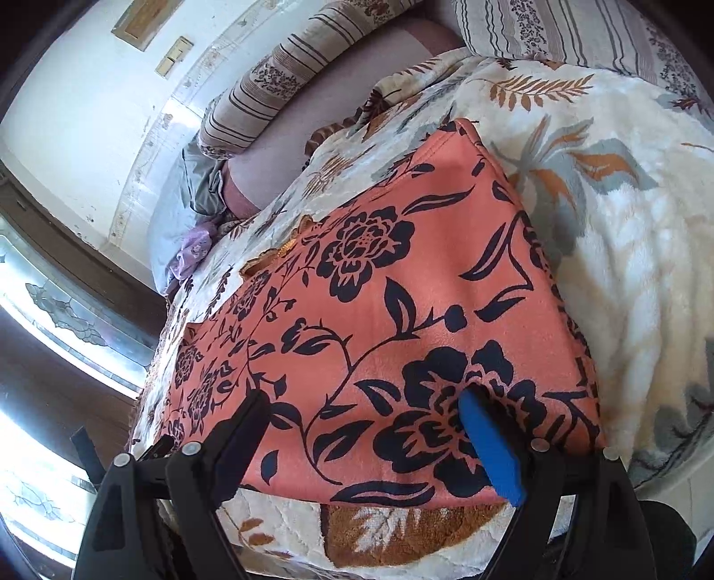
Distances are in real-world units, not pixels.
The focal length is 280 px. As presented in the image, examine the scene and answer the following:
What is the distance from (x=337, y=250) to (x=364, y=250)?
29mm

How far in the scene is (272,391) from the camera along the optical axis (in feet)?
0.521

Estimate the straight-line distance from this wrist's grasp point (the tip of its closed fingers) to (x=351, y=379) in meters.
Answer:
0.009

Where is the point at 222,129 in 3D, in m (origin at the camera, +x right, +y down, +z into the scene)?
(-0.336, -0.437, 0.485)

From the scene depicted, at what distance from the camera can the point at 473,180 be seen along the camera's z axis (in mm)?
138

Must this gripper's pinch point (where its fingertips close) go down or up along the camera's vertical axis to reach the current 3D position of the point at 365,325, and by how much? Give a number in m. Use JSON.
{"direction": "up", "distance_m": 0.030}

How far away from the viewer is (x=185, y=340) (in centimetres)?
39.4

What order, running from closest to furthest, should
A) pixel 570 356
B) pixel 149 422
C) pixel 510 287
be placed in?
pixel 570 356
pixel 510 287
pixel 149 422

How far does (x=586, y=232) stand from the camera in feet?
0.318

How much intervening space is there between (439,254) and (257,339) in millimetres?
157

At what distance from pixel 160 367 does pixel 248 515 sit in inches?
25.89

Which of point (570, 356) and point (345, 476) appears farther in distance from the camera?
point (345, 476)

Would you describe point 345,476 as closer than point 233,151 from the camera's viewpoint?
Yes

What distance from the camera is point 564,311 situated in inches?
3.32

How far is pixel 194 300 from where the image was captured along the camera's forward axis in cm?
65.7

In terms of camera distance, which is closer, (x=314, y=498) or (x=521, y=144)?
(x=314, y=498)

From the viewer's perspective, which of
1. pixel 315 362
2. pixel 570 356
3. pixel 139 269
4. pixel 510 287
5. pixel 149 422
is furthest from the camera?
pixel 139 269

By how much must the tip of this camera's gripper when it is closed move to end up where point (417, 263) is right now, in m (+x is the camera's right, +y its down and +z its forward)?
(0.027, -0.062, 0.010)

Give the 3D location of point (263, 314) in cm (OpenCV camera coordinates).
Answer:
(-8.9, 0.1, 23.4)

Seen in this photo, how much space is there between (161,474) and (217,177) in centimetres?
84.7

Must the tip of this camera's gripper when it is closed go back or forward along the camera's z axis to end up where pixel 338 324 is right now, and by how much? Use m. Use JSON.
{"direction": "forward", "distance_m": 0.026}

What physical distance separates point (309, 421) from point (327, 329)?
5.4cm

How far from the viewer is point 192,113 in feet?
2.135

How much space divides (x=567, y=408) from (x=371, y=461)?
8.3cm

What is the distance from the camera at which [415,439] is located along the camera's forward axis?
104mm

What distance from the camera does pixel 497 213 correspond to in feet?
0.380

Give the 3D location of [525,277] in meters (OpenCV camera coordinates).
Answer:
(0.065, -0.014, 0.096)
